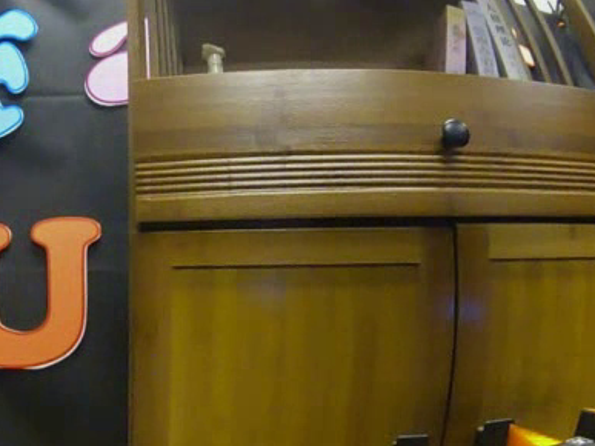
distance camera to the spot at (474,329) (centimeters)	40
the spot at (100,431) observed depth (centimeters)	73
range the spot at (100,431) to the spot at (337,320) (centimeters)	59
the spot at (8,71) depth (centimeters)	79
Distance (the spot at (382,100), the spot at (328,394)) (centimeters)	28
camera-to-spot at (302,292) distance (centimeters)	38
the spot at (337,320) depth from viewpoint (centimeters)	38
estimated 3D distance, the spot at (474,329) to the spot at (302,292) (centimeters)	16
